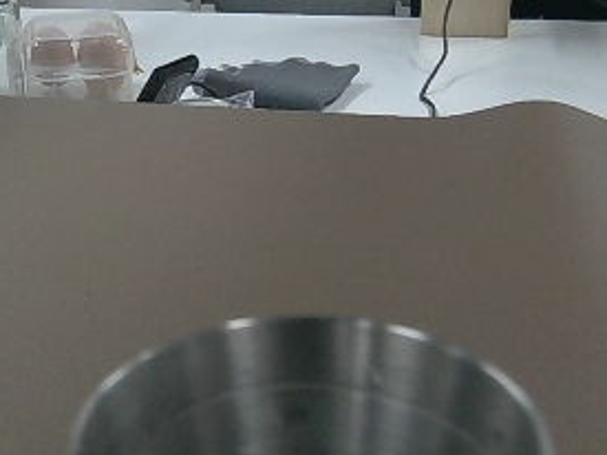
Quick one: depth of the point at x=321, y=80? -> 93.1 cm
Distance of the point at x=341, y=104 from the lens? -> 91.5 cm
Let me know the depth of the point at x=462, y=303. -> 37.0 cm
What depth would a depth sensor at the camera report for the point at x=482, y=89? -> 95.2 cm
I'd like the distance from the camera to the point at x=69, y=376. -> 32.3 cm
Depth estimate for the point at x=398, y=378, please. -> 18.6 cm
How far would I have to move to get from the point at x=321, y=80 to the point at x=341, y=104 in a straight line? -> 3.3 cm
